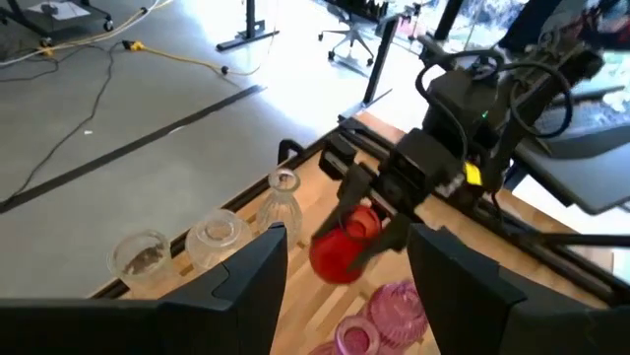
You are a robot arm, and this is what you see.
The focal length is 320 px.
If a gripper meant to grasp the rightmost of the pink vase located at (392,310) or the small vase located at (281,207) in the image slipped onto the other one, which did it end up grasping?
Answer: The small vase
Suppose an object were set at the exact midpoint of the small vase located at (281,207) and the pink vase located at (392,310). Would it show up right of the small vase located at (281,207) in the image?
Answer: Yes
